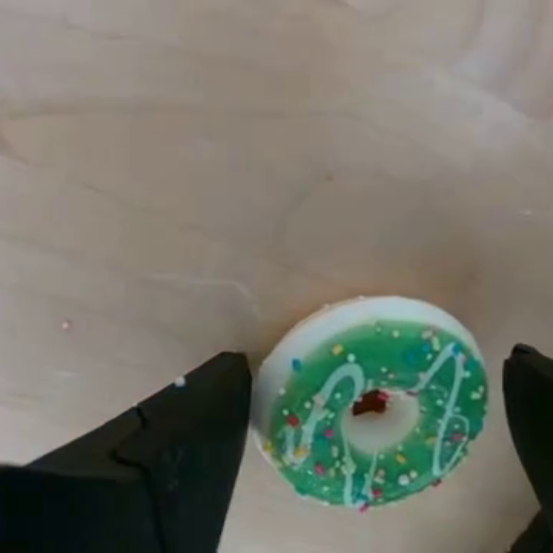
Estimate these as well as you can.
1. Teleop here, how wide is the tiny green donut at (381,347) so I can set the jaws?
1.8in wide.
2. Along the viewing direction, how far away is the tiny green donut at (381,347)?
Looks like 3.6in.
